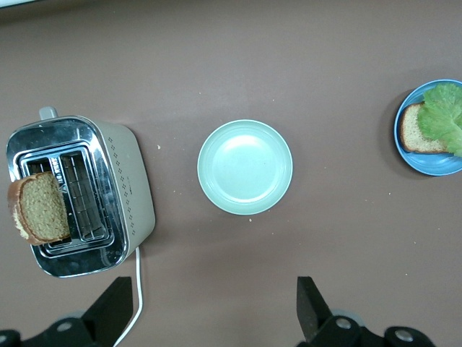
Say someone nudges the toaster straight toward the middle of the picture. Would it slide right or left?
Right
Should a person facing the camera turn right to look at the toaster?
Yes
